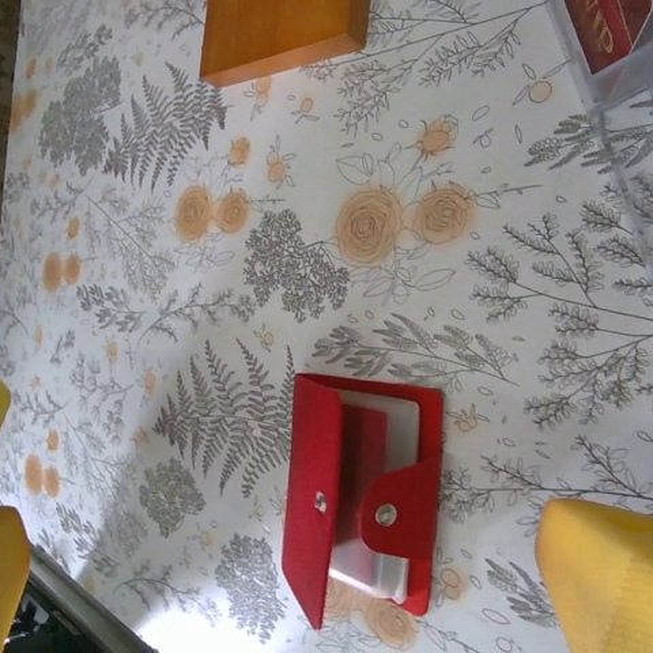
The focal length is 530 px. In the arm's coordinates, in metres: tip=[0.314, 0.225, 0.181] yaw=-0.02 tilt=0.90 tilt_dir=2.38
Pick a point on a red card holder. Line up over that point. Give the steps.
Red card holder: at (410, 489)
Where the gripper would land: (557, 444)
Gap right in the image ≈ -0.059 m
Gap up in the image ≈ -0.021 m
Image right, in the arm's axes = (cos(yaw), sin(yaw)) = (cos(-0.02), sin(-0.02)) = (1.000, -0.020)
Image up, in the arm's axes = (-sin(yaw), cos(yaw)) = (0.020, 1.000)
Move = gap right × image right + gap up × image up = -0.059 × (1.000, -0.020) + (-0.021) × (0.020, 1.000) = (-0.059, -0.020) m
Goal = tip + move = (0.314, 0.225) + (-0.059, -0.020) = (0.255, 0.205) m
Length of the move = √((-0.059)² + (-0.020)²) = 0.062 m
Already lined up (within 0.02 m)? 0.062 ≥ 0.02, so no
